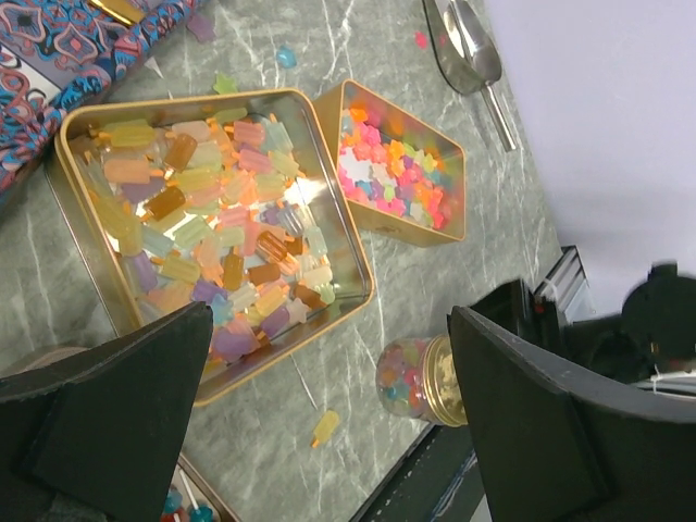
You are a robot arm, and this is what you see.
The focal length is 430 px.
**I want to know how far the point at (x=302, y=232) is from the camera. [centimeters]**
37.1 cm

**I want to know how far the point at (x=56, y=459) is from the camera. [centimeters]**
7.1 cm

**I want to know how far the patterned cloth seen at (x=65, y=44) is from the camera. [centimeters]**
27.5 cm

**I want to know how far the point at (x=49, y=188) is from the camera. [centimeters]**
25.9 cm

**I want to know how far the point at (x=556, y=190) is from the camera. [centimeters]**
79.0 cm

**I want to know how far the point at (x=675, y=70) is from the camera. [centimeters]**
61.3 cm

